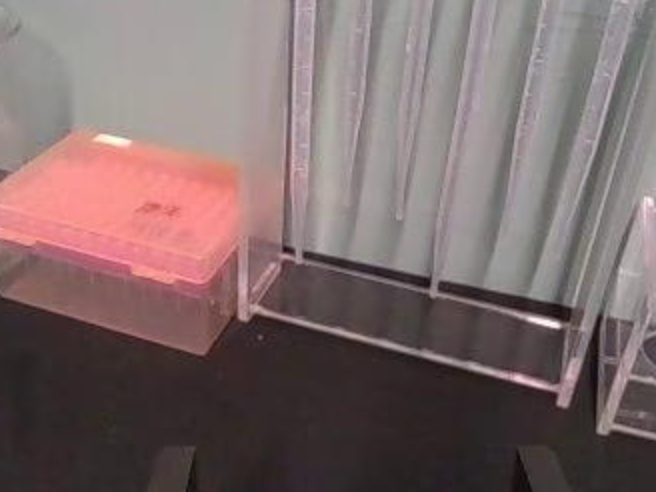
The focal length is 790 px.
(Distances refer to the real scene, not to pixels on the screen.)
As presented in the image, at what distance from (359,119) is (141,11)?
0.394 feet

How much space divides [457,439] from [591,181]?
13.1cm

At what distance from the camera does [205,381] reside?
0.34 metres

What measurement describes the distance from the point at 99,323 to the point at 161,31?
0.477 feet

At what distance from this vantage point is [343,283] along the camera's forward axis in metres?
0.40

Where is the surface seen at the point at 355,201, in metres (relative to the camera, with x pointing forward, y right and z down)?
(0.400, 0.014, -0.023)

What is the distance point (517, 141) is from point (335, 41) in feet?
0.31

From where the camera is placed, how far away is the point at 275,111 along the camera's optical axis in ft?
1.20

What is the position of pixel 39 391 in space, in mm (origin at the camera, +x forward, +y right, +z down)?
(328, -120, 60)

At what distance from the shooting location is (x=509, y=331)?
377 mm

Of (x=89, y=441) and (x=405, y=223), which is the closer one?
(x=89, y=441)

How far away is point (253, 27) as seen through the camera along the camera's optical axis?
0.33 m

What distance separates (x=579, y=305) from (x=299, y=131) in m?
0.15

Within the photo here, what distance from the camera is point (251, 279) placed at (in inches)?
14.53

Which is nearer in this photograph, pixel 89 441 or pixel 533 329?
pixel 89 441

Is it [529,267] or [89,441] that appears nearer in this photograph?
[89,441]

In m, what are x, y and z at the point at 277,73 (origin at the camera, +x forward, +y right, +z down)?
(0.356, -0.023, -0.079)

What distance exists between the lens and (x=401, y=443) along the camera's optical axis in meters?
0.32

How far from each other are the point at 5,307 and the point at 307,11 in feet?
0.65

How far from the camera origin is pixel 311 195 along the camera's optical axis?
0.40 meters

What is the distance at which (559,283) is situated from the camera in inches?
15.37
